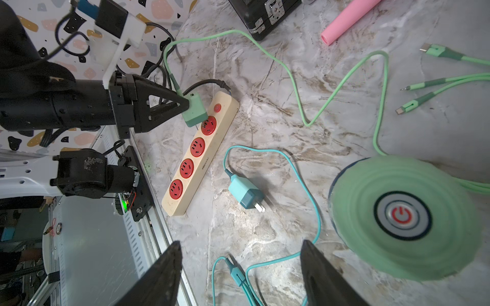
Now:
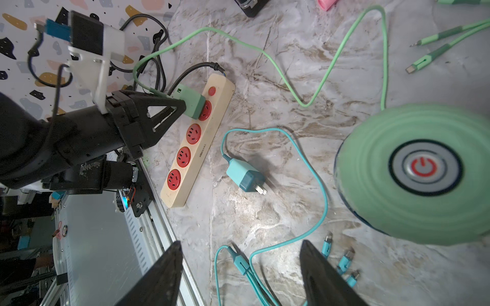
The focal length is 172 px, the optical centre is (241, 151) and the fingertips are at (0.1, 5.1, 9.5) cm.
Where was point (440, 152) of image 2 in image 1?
[416, 205]
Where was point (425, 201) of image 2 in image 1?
[399, 244]
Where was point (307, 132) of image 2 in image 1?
[305, 156]
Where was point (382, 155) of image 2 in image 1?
[370, 199]
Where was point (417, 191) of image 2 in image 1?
[394, 234]
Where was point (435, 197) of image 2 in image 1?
[407, 242]
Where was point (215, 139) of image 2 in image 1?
[218, 153]
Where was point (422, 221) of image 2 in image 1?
[397, 261]
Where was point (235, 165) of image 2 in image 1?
[237, 183]
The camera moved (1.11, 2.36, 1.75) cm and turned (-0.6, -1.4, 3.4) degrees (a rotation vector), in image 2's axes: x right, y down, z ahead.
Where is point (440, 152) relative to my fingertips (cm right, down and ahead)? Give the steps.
Match in image 1: (416, 205)
Lens distortion: small, but non-square pixels can throw off triangulation
Depth by eye ≈ 9.1 cm
Right of the camera = (x − centre x) × depth / focal length = (440 − 241) × 9.1 / 172 = 10.5 cm
Down from the camera = (y − centre y) × depth / focal length = (152 − 151) × 9.1 / 172 = 0.1 cm
From the fingertips = (right, down, depth) − fingertips = (10.5, 0.1, 9.1) − (0.1, 5.1, 9.5) = (10.4, -5.0, -0.4) cm
Would the fingertips close on that exact spot? no
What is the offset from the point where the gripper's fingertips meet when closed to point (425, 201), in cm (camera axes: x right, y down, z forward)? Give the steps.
Match in image 1: (399, 244)
Lens distortion: small, but non-square pixels can throw off triangulation
Depth by eye ≈ 9.0 cm
Right of the camera = (x − centre x) × depth / focal length = (425 − 241) × 9.0 / 172 = 9.6 cm
Down from the camera = (y − centre y) × depth / focal length = (201 − 151) × 9.0 / 172 = 2.6 cm
From the fingertips = (right, down, depth) − fingertips = (9.6, 2.6, 9.0) − (0.1, 5.1, 9.5) = (9.5, -2.5, -0.5) cm
Would the fingertips close on that exact spot? no
